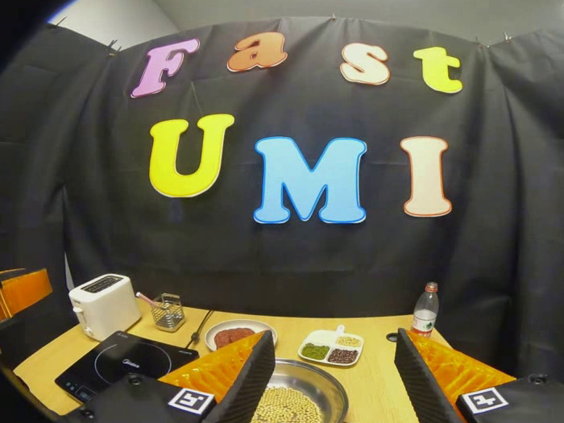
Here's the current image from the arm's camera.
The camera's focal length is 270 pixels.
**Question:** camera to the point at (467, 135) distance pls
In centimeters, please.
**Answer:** approx. 74.2 cm

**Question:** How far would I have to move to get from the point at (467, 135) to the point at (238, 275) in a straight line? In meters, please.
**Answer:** approx. 1.015 m

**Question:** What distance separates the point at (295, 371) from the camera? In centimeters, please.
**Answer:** approx. 44.5 cm

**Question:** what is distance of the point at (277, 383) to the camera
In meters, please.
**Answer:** approx. 0.441 m

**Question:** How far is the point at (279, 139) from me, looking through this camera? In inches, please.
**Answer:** approx. 32.1 in

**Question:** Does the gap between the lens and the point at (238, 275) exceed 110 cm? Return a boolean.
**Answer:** false

